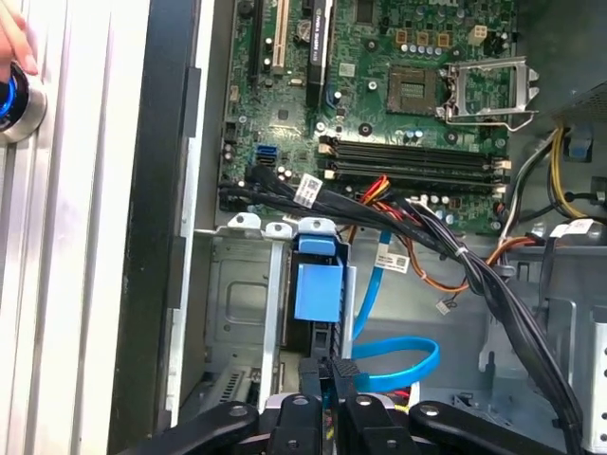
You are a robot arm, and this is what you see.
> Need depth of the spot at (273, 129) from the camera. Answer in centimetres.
The camera is 32.2 cm from the spot at (273, 129).
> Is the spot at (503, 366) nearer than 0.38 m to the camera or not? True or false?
true
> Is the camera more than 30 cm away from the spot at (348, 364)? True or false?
false
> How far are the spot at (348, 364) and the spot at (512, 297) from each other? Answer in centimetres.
approx 14.7 cm
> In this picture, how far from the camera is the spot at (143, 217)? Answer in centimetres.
It's roughly 16.0 cm from the lens.
